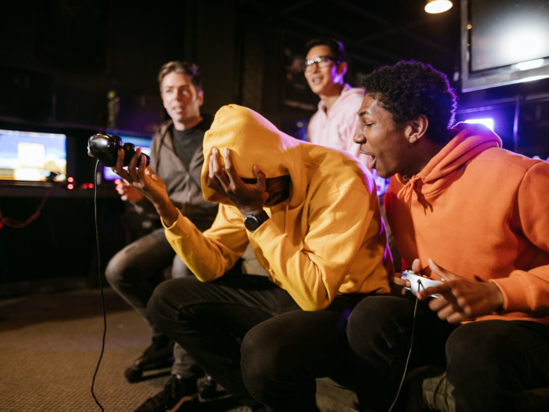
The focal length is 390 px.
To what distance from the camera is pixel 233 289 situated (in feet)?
4.45

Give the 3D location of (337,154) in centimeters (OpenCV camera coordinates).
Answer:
(21, -17, 125)

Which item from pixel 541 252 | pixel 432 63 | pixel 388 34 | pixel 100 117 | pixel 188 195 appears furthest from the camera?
pixel 432 63

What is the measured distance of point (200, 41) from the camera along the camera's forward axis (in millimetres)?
4152

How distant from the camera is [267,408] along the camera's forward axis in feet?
3.42

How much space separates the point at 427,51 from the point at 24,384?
6.75 metres

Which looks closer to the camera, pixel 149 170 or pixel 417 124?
pixel 417 124

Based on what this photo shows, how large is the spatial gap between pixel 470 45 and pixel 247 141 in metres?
1.94

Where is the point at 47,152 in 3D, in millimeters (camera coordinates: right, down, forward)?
(-1919, -454, 3242)

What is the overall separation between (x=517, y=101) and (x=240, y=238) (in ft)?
5.15

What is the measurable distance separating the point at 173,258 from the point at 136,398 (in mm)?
638

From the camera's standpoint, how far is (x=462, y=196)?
3.41 ft

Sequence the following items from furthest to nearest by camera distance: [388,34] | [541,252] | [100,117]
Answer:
[388,34] → [100,117] → [541,252]

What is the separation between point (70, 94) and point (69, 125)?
1.49ft

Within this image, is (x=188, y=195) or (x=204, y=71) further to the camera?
(x=204, y=71)

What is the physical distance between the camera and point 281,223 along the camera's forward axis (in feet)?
4.18

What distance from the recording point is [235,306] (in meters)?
1.33

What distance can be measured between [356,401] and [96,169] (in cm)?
116

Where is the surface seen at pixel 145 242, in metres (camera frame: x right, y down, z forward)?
(-0.63, 0.18, 1.88)

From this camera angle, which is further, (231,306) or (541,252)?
(231,306)

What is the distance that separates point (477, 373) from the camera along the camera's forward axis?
0.81 m

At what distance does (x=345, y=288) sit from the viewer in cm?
119

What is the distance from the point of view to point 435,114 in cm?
114
